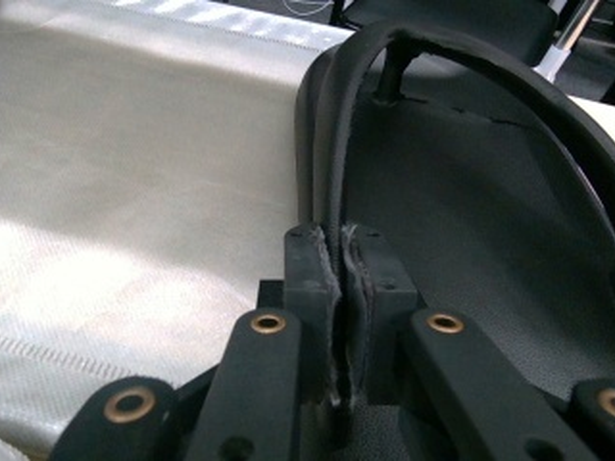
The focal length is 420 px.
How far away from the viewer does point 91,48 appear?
23.6 cm

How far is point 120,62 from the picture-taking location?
232mm

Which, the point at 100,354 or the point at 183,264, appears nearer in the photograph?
the point at 100,354

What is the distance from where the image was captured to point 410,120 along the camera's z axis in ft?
0.681

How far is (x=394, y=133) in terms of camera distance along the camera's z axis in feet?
0.660

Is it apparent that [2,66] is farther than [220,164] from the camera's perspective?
Yes

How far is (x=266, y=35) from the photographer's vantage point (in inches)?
10.67

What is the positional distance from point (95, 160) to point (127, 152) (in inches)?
0.56

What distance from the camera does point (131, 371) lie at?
4.90 inches

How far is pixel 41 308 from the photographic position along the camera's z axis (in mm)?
133

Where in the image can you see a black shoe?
[502,241]

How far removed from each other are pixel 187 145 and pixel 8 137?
79 millimetres

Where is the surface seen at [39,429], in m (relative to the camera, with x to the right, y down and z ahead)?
(-0.074, 0.055, 0.111)

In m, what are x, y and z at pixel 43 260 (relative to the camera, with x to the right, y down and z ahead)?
(-0.094, 0.011, 0.144)

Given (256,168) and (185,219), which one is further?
(256,168)

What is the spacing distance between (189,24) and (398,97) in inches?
5.95

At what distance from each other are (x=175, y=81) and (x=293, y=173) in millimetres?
93

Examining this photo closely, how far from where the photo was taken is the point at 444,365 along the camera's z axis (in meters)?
0.062
